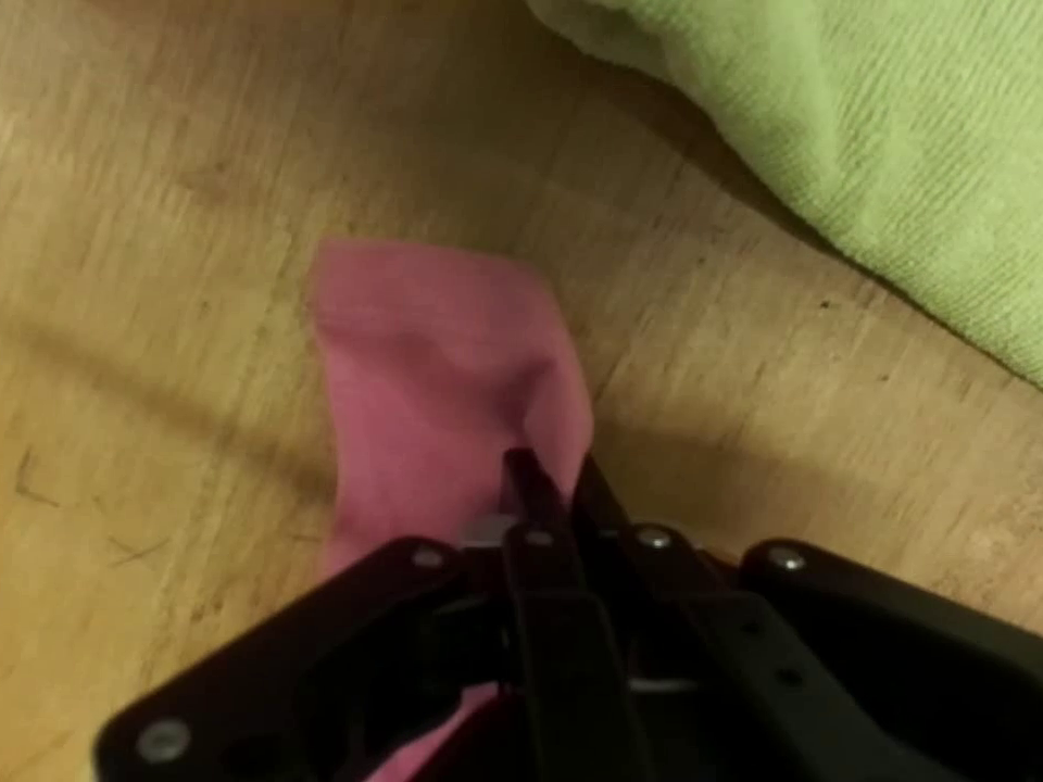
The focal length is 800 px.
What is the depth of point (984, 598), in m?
0.181
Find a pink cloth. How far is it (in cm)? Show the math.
Location: (429, 381)
Endpoints: (330, 407), (585, 395)
Span in pixels = sqrt((585 - 330)^2 + (407 - 395)^2) = 255 px
Physical span ≈ 5.4 cm
Distance from the camera = focal length * physical span / span in pixels = 800 * 5.4 / 255 = 16.9 cm
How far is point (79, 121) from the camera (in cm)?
16.2
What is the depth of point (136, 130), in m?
0.162
